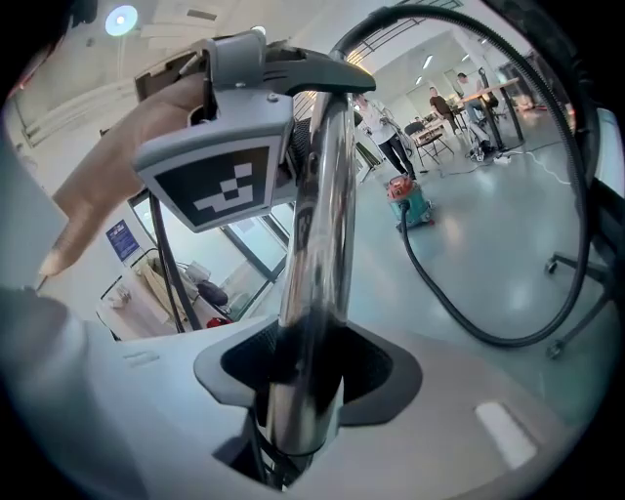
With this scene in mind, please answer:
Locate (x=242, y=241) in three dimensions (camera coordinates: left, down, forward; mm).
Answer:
(1114, -21, 2400)

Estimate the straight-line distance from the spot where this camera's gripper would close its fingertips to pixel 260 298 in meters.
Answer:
2.456

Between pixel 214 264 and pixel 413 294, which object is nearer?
pixel 413 294

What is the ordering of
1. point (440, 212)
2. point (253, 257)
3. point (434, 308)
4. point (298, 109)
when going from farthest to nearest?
point (298, 109) → point (253, 257) → point (440, 212) → point (434, 308)

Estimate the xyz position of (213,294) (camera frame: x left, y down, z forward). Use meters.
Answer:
(0.984, 0.534, 1.343)

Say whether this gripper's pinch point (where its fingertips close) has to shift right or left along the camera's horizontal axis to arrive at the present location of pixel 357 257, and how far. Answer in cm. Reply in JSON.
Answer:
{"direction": "right", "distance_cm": 52.3}

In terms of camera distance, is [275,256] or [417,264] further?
[275,256]

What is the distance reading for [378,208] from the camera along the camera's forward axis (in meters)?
2.149

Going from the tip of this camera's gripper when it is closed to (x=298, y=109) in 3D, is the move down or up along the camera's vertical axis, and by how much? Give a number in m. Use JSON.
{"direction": "up", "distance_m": 4.182}

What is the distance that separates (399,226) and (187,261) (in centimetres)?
265.3

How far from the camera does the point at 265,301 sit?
7.096ft

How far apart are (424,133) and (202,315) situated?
554.4 cm

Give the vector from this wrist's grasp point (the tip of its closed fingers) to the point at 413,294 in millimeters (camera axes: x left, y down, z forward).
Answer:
(-639, 257, 652)

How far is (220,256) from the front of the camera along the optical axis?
210.7 centimetres

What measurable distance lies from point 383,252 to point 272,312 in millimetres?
1461

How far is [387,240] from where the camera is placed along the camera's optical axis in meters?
1.364

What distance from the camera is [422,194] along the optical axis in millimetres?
1081

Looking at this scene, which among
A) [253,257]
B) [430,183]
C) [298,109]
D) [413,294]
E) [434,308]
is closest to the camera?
[434,308]

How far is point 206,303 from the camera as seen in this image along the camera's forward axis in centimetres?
137.4

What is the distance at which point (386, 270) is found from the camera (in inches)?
42.12

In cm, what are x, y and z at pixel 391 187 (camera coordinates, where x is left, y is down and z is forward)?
(-72.4, -48.2, 116.1)

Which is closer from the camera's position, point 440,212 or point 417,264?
point 417,264

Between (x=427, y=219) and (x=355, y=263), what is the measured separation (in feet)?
2.519

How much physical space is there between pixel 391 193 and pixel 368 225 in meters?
0.795

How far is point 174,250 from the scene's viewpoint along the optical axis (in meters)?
1.672

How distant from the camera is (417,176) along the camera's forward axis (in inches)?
79.82

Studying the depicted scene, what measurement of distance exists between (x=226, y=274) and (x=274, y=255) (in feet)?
3.119
